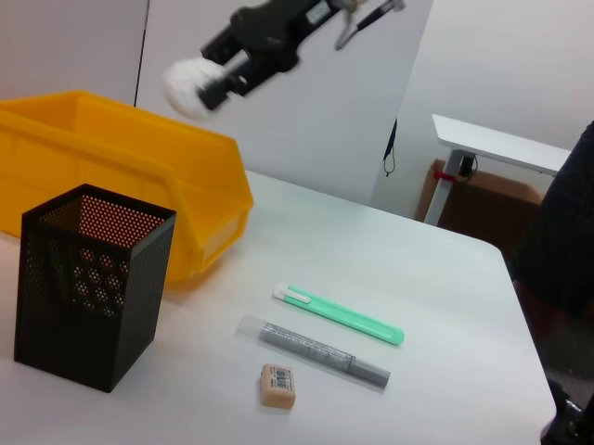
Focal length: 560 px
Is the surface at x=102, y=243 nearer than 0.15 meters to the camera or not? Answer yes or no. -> no
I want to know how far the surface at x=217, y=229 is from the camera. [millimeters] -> ~502 millimeters
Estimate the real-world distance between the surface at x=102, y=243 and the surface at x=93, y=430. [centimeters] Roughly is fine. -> ~11 centimeters
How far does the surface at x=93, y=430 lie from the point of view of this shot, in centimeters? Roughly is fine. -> ~34 centimeters
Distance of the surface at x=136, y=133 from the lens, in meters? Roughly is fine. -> ~0.59 meters
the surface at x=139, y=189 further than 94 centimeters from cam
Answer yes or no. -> no
